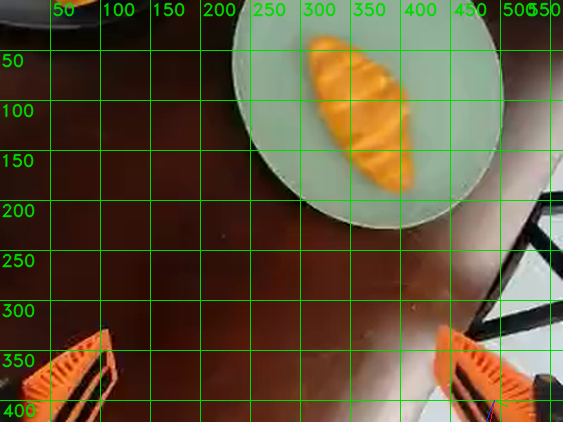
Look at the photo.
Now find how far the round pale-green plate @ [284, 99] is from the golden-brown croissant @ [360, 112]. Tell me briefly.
Roughly 6.4 centimeters.
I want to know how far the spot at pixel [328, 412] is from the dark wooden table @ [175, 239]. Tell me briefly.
Just about 18.8 centimeters.
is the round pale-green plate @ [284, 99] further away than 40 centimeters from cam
no
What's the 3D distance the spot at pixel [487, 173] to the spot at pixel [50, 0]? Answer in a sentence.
I'd say 39.6 centimeters.
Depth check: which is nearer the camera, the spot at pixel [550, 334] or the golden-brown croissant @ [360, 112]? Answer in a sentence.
The golden-brown croissant @ [360, 112] is closest.
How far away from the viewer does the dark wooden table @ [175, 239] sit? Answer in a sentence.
It's about 30.8 centimeters away.
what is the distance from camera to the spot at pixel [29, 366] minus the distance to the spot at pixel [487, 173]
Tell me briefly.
Looks like -12.7 centimeters.
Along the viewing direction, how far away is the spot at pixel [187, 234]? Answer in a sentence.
I'd estimate 31.1 centimeters.
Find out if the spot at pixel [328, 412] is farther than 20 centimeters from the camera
yes
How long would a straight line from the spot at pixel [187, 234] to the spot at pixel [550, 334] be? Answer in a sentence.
My estimate is 143.5 centimeters.
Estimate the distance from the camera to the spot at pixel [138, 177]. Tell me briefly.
Looks like 30.7 centimeters.
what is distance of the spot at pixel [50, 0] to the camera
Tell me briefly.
Estimated at 30.0 centimeters.
